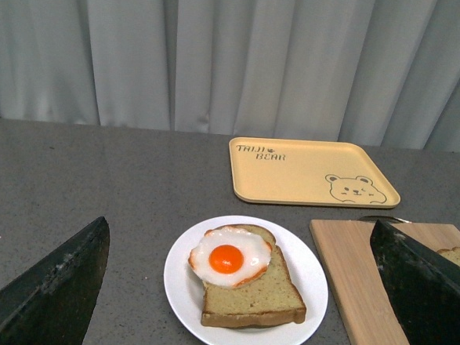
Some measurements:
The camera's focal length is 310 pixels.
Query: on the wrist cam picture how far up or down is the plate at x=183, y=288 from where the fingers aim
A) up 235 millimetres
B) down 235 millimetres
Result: B) down 235 millimetres
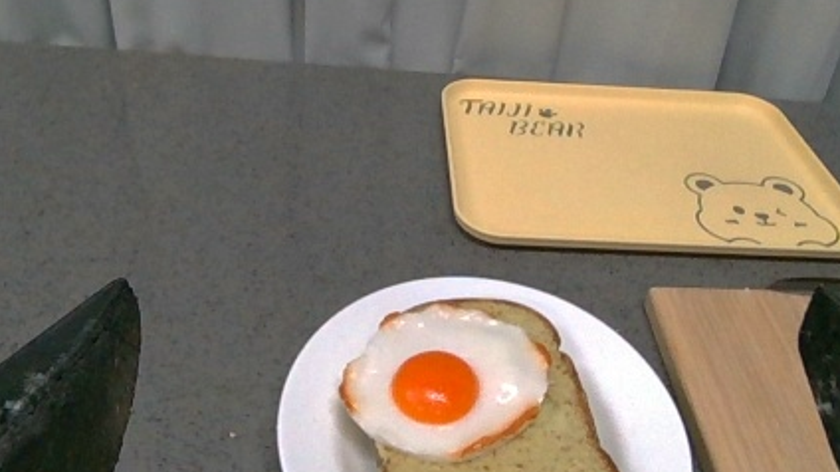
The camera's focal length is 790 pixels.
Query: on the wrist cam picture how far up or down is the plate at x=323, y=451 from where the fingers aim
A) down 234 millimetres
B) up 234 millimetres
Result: A) down 234 millimetres
